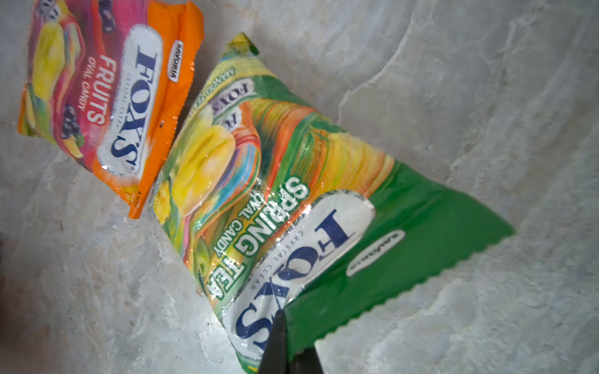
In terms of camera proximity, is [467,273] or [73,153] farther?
[73,153]

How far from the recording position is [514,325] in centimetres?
10.5

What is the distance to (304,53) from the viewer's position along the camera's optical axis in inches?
5.19

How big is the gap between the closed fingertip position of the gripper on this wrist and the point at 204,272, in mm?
57

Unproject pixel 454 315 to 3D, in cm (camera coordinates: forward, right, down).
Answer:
(11.3, 9.0, 5.8)

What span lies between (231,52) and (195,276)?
0.432 feet

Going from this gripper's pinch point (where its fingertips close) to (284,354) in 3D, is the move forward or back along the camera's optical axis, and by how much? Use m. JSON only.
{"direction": "back", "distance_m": 0.027}

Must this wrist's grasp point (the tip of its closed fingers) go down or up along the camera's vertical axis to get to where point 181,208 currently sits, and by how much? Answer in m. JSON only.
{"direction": "up", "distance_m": 0.046}

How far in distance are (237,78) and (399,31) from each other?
0.093 metres

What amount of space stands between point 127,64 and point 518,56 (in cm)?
23.1

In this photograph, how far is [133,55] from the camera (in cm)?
14.7

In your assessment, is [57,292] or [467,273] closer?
[467,273]

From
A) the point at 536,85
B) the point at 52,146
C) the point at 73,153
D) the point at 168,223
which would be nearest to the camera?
the point at 536,85

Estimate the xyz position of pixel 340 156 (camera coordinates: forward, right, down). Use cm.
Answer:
(10.4, 2.6, -2.0)

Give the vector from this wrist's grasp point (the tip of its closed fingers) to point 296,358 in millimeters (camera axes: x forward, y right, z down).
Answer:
(-28, 4, -4)

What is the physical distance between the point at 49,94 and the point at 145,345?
0.674ft

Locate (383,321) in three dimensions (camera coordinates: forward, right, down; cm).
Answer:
(12.4, 5.6, 6.7)

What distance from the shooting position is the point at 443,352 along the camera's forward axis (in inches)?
4.53

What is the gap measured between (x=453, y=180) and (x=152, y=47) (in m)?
0.202

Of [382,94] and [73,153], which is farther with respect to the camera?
[73,153]

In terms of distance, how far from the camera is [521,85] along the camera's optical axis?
10.0 cm

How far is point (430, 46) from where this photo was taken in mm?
111

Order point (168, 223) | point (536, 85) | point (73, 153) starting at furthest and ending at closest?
point (73, 153)
point (168, 223)
point (536, 85)

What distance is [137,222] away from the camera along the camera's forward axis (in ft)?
0.606

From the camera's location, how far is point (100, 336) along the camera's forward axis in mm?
207

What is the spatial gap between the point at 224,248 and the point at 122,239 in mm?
136

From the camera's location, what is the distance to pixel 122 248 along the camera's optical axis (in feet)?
0.626
